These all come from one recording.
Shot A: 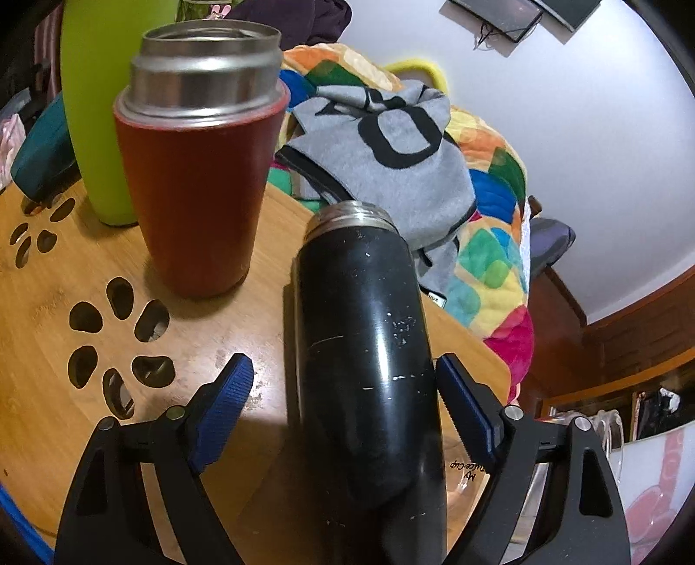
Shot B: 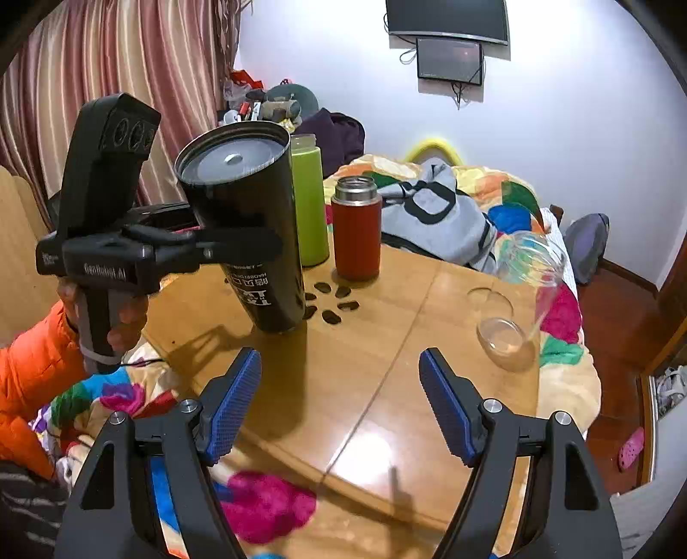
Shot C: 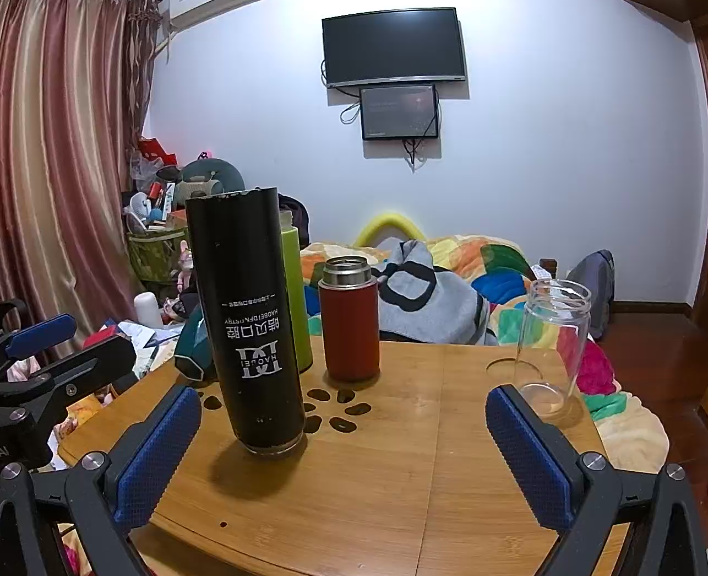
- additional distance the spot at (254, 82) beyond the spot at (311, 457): 148.6 cm
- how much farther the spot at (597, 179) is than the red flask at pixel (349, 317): 115.2 cm
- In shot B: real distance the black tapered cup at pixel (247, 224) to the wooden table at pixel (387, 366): 18.6 cm
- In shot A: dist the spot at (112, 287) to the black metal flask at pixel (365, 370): 15.0 cm
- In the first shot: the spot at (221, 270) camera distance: 11.8 cm
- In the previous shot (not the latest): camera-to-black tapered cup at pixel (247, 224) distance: 13.3 cm
